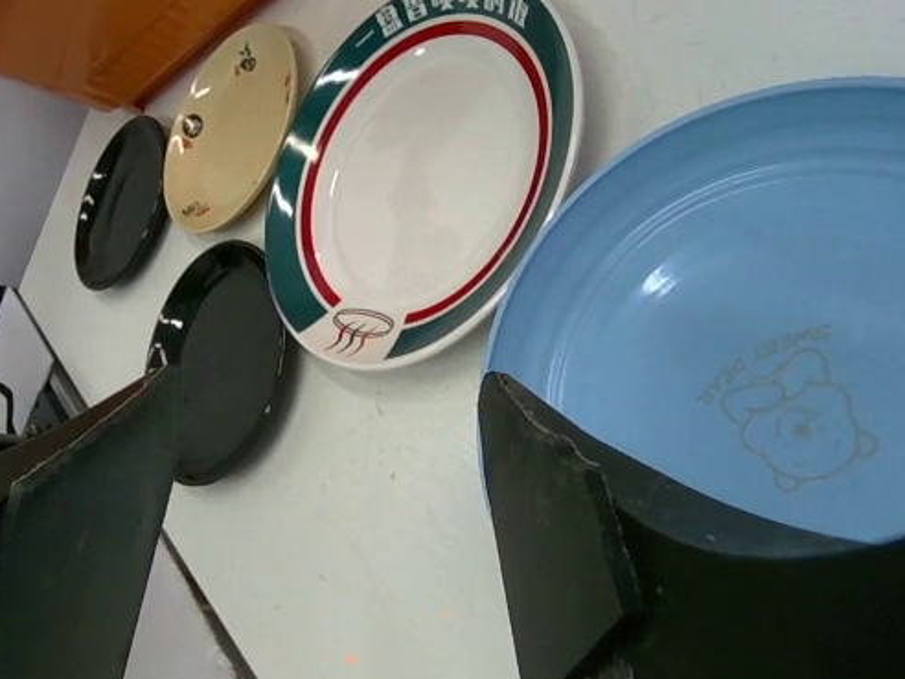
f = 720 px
The forward distance from the fingertips along the gripper's pointing direction to the green-rimmed white plate at (427, 157) is 0.21 metres.
The separation between the fingertips and the light blue plate at (731, 308) measures 0.16 metres.
In the gripper's forward direction, the gap from the tips to the tan plate at (236, 115) measures 0.35 metres.
In the left-right direction, the tan plate at (236, 115) is displaced from the claw by 0.09 metres to the left.
Laterally, the green-rimmed white plate at (427, 157) lies away from the gripper tips by 0.04 metres to the right.
